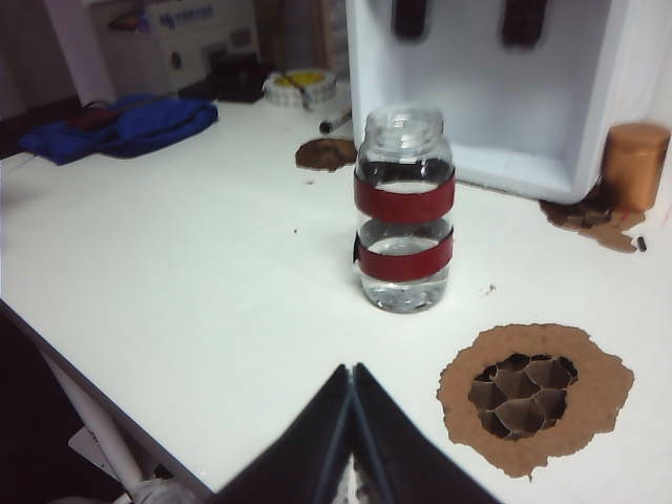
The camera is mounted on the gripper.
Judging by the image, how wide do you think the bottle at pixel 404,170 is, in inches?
About 2.3 inches across.
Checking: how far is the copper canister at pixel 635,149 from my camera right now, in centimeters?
Approximately 40.5 centimeters.
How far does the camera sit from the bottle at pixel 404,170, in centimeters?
The depth is 28.6 centimeters.
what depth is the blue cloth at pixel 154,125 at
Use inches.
Maybe 25.6 inches.
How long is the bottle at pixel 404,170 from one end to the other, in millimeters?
I'd guess 140 millimeters.
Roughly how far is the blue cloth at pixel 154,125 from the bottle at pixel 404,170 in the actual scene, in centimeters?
It's about 48.2 centimeters.
